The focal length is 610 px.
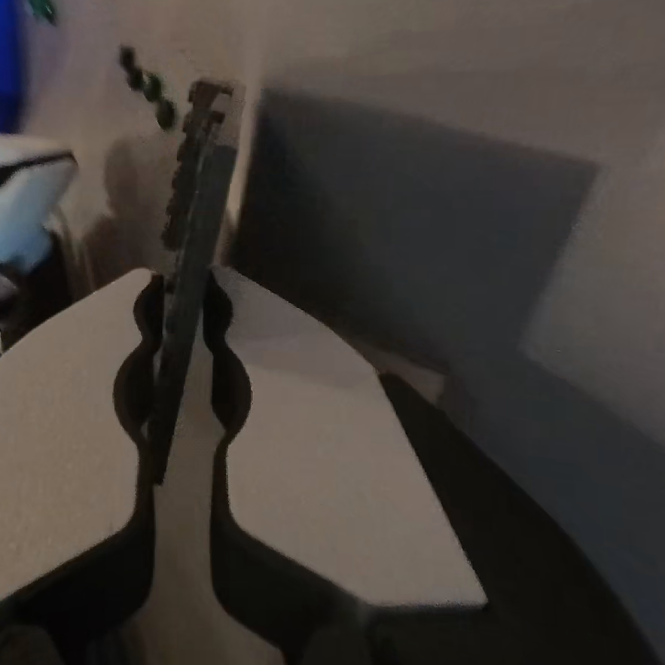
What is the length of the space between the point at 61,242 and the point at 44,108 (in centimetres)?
9.6

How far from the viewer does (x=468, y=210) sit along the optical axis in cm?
12.2

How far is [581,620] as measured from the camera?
7.1 cm

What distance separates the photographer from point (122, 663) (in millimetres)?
306

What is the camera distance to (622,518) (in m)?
0.106

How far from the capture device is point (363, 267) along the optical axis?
14.4 cm

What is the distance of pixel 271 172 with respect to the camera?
17.0cm

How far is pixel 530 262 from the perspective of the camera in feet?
0.372

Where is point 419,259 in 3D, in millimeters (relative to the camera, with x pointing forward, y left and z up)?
(131, -16, 15)

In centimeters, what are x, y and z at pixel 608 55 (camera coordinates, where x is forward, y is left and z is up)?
(10.1, -3.8, 4.1)

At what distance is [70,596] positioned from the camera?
0.205 ft

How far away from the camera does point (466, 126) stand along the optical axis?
0.121 metres

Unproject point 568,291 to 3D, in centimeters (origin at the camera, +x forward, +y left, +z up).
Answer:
(10.9, -3.5, 0.7)
